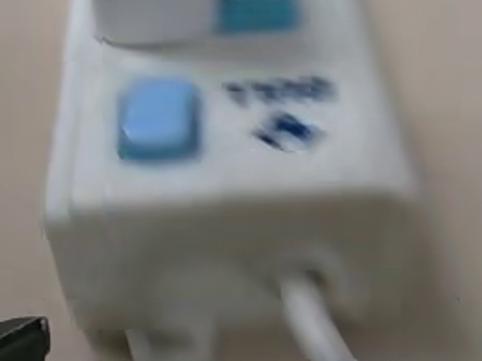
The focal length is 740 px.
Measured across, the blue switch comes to 0.013m.
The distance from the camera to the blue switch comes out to 0.119m.
